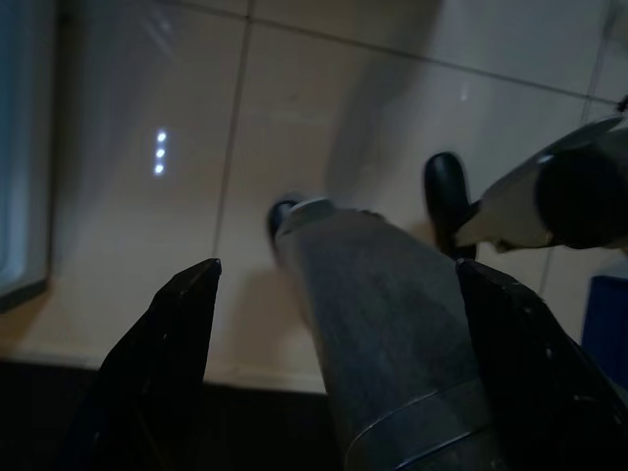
Please estimate how far the spot at pixel (394,203) lies from the spot at pixel (177,279). (in mm) No need to be exact.
578 millimetres
What's the z-distance of the spot at pixel (535,323) from the camera (mm)? No need to be exact.
Roughly 78 millimetres from the viewpoint.
Depth of the spot at pixel (44,201) minus depth of the spot at pixel (416,322) (mm)? No need to be exact.
Close to 441 millimetres.
